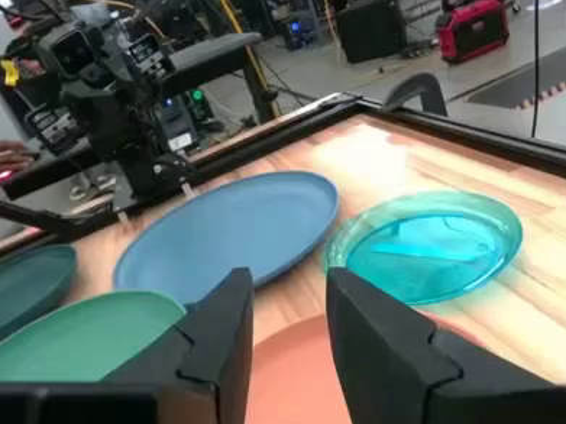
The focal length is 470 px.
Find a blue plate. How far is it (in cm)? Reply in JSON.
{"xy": [252, 225], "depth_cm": 53.7}
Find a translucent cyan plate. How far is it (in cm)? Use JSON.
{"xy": [433, 242], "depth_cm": 39.5}
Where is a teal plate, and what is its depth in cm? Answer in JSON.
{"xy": [75, 345], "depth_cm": 42.5}
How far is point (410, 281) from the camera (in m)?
0.361
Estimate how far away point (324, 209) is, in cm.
49.6
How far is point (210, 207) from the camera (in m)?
0.611
